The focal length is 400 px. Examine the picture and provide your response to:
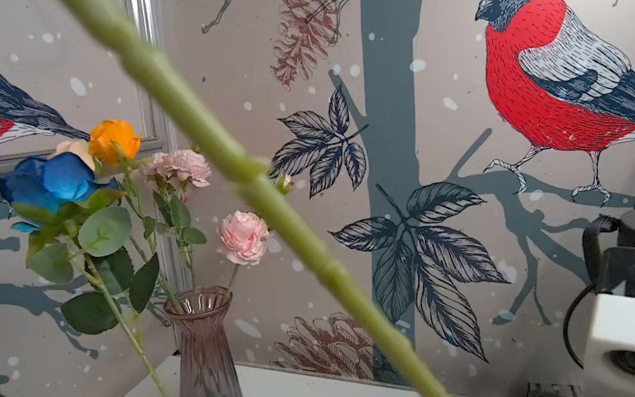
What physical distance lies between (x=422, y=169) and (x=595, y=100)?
0.277m

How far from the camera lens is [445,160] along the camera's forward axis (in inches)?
25.99

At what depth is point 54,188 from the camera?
318mm

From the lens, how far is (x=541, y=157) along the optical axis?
60.9 centimetres

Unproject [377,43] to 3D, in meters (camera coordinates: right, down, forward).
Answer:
(0.101, -0.231, 0.656)

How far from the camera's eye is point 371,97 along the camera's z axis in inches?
26.78

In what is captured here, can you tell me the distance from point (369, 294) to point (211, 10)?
557 millimetres

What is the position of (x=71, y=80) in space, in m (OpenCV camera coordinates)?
(-0.380, -0.170, 0.705)

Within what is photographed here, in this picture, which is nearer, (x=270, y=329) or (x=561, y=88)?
(x=561, y=88)

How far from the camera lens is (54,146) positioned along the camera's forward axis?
2.232 ft

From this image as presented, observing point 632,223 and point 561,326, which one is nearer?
point 632,223

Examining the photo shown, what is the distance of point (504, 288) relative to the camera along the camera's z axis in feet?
2.219

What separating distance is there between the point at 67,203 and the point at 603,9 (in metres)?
0.679

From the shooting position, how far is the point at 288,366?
88.5cm

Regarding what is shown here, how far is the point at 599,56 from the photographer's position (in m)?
0.555

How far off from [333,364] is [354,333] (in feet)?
0.307

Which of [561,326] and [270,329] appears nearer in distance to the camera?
[561,326]
